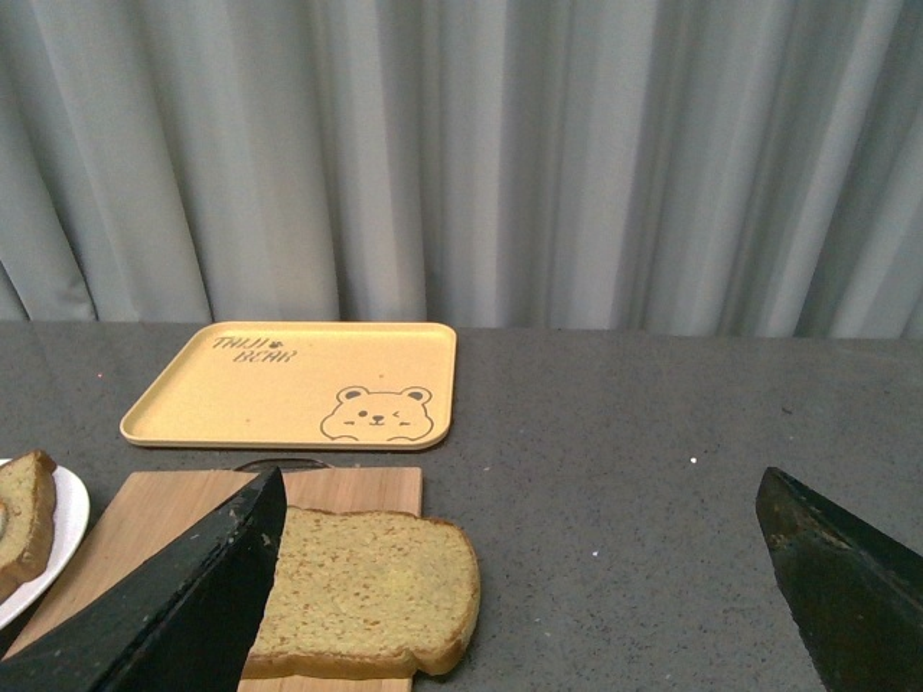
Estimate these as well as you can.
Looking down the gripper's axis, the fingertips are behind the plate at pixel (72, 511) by 0.23m.
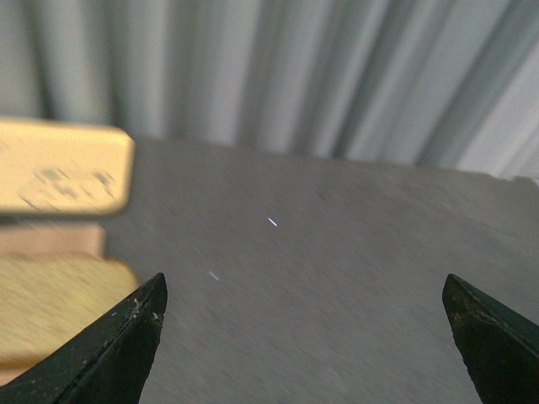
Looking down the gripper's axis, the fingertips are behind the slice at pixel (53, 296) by 0.14m.
